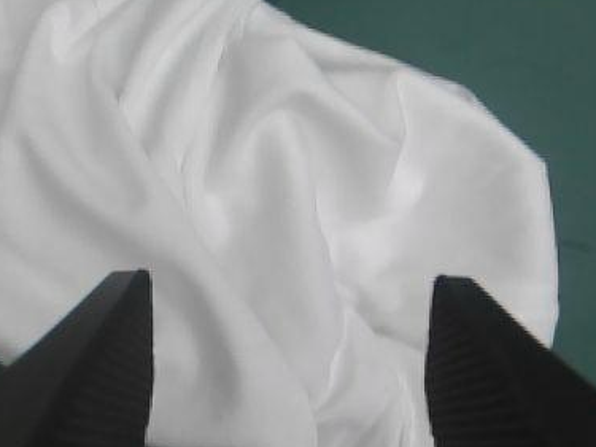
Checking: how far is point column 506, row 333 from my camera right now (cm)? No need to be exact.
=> Estimated at 10 cm.
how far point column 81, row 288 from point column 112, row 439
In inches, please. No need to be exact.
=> Estimated: 6 in.
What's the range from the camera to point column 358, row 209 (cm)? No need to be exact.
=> Somewhere near 28 cm.
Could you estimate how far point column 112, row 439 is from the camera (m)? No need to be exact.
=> Somewhere near 0.10 m.
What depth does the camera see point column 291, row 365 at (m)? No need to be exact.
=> 0.25 m or so.
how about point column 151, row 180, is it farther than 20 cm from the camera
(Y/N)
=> Y
